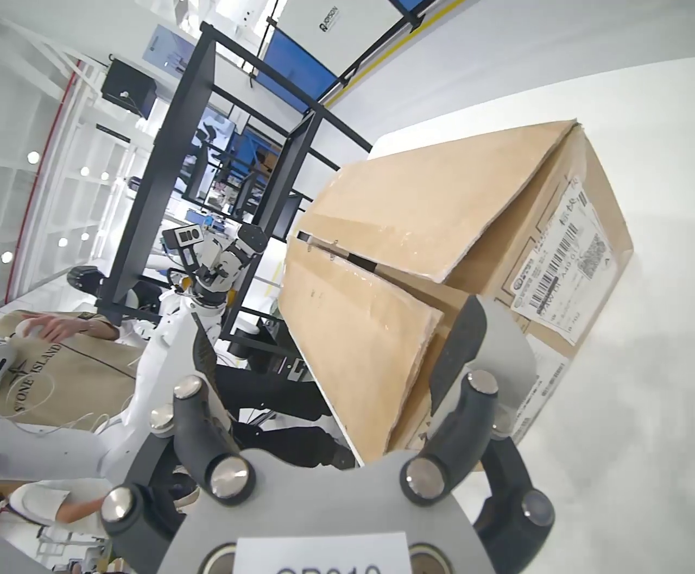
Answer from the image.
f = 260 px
* **closest to lens, point column 261, row 98 or point column 140, row 431:** Point column 140, row 431
* **measured distance point column 590, row 45 to point column 486, row 348:** 157.2 cm
* **Distance (point column 403, row 75, point column 140, row 431):** 269.0 cm
* **point column 486, row 348 distance to camera:** 7.7 cm
* **point column 113, row 405 depth (from camera):** 67.3 cm
* **distance camera to point column 411, row 63:** 201.1 cm
* **distance from camera to point column 403, row 75:** 204.3 cm
